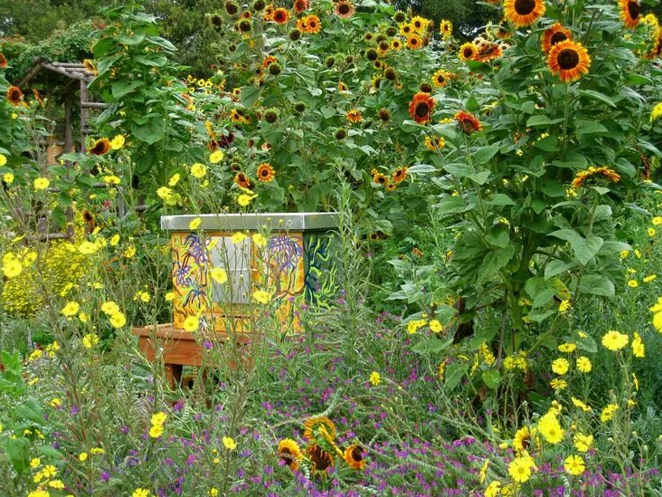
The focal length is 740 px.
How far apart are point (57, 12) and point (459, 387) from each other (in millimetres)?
24558

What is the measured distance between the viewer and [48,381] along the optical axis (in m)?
2.46

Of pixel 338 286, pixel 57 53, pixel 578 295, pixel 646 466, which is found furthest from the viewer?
pixel 57 53

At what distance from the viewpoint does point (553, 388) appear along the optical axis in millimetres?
2720

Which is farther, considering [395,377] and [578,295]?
[395,377]

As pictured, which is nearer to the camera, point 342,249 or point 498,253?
point 498,253

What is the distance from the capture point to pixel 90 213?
496 centimetres

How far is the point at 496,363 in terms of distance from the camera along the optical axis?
267 cm

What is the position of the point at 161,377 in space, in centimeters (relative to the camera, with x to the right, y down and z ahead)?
(-52, 39, 226)

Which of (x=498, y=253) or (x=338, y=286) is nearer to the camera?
(x=498, y=253)

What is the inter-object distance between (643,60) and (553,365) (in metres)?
1.15

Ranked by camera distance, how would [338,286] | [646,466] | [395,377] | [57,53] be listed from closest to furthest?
1. [646,466]
2. [395,377]
3. [338,286]
4. [57,53]

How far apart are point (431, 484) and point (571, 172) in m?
1.17

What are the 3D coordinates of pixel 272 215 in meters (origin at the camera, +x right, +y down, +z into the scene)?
(-0.30, -0.17, 3.79)

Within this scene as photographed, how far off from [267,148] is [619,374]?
10.5ft

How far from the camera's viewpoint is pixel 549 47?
231cm

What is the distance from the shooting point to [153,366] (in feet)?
6.77

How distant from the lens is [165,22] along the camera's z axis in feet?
70.7

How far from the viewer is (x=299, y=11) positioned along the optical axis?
4901 millimetres

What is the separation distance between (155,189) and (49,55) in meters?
7.29

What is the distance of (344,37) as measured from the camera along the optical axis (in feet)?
17.5

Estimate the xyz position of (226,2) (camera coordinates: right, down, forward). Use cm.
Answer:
(-67, -158, 477)

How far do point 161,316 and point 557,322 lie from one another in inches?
124
